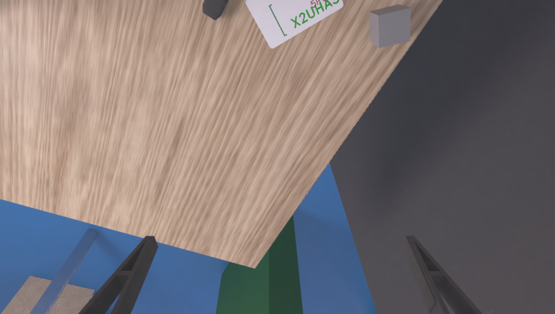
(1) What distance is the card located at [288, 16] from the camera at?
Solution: The card located at [288, 16] sits about 11.7 in away.
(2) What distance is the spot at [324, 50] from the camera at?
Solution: The spot at [324, 50] sits about 12.5 in away.
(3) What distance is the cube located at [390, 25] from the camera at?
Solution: The cube located at [390, 25] sits about 10.9 in away.
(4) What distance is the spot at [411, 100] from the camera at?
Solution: The spot at [411, 100] sits about 29.0 in away.
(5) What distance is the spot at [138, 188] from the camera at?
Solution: The spot at [138, 188] sits about 16.4 in away.
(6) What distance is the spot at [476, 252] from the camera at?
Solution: The spot at [476, 252] sits about 17.7 in away.
